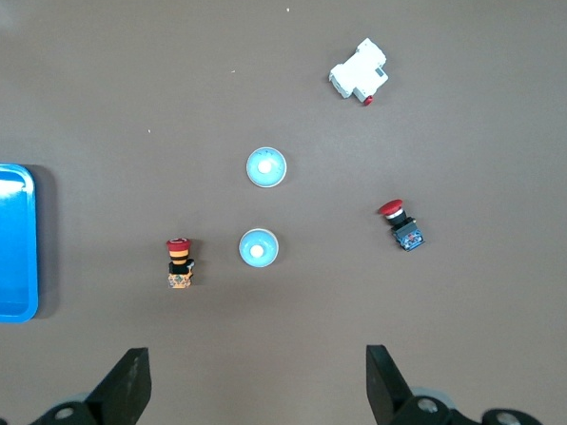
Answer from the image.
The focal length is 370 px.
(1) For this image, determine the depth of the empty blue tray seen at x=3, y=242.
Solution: I'd estimate 24.5 inches.
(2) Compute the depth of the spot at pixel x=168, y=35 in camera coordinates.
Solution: Depth: 23.1 inches.
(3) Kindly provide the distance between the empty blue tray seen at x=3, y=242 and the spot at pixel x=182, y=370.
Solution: approx 14.9 inches
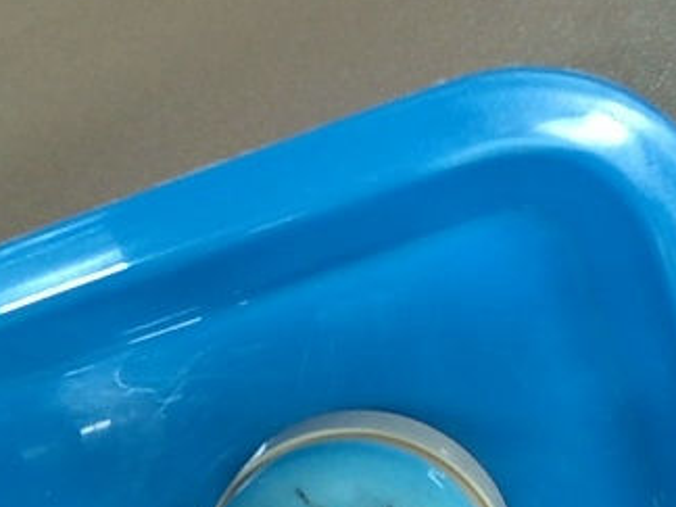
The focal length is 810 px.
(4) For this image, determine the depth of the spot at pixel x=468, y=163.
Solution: I'd estimate 5.3 inches.
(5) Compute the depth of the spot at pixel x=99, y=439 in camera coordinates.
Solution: Depth: 7.1 inches.
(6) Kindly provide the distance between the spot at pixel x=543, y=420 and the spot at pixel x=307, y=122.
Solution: approx 3.1 inches
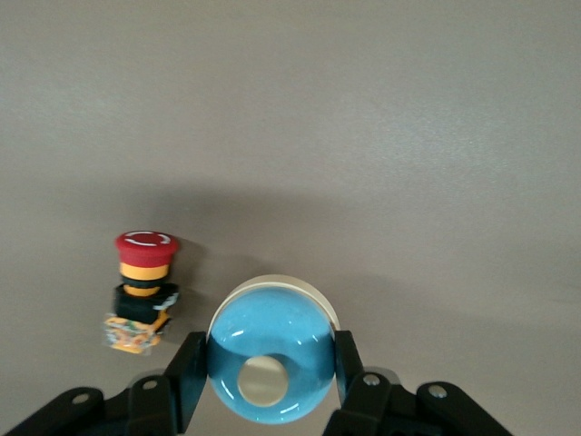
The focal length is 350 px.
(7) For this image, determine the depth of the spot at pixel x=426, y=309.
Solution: I'd estimate 9.4 inches.
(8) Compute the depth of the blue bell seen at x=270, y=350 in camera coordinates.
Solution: Depth: 5.4 inches.
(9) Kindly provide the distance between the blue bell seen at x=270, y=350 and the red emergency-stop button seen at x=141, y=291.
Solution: approx 5.0 inches
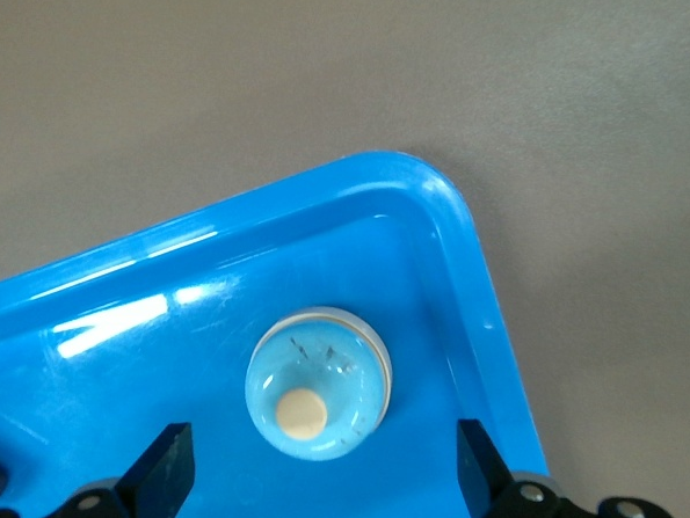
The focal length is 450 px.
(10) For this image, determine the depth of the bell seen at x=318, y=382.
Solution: I'd estimate 6.8 inches.
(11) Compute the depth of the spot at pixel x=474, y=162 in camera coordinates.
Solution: Depth: 7.7 inches.
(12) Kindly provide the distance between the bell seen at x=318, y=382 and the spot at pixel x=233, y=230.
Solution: approx 2.7 inches
